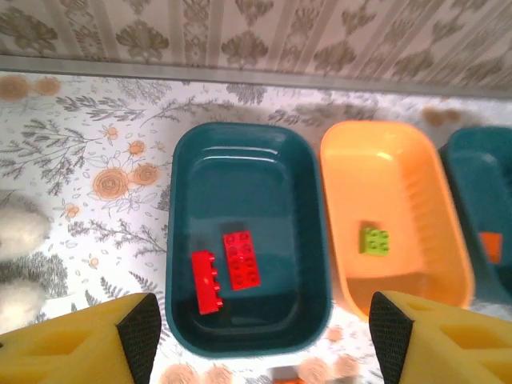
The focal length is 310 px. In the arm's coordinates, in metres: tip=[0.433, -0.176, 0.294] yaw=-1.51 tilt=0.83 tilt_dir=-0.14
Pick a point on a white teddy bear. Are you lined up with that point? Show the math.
White teddy bear: pixel (19, 230)
Where the gripper would land, going straight down: (212, 309)
Error right in the image ≈ -0.195 m
Error up in the image ≈ 0.075 m
Image right, in the arm's axes = (cos(yaw), sin(yaw)) = (cos(-1.51), sin(-1.51)) = (0.061, -0.998)
Image up, in the arm's axes = (-sin(yaw), cos(yaw)) = (0.998, 0.061)
Move = error right × image right + error up × image up = -0.195 × (0.061, -0.998) + 0.075 × (0.998, 0.061) = (0.063, 0.199) m
Target = tip + move = (0.433, -0.176) + (0.063, 0.199) = (0.496, 0.023) m
Length of the move = √(0.063² + 0.199²) = 0.209 m
Lined up (within 0.02 m)? 0.209 ≥ 0.02, so no
